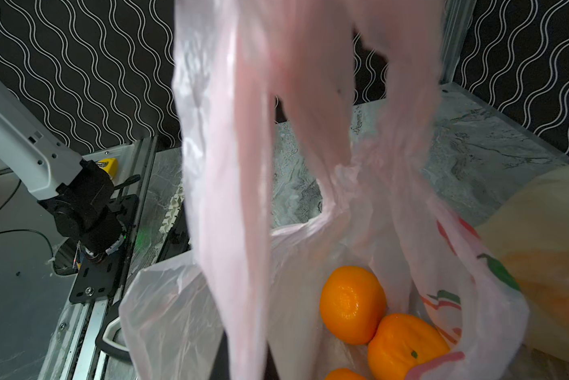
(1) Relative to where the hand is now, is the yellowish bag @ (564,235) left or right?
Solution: right
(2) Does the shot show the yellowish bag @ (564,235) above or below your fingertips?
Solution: above
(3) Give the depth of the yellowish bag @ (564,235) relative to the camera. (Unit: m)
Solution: 0.228
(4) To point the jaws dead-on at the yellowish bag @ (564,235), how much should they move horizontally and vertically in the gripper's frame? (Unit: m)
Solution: 0.268 to the right and 0.057 down
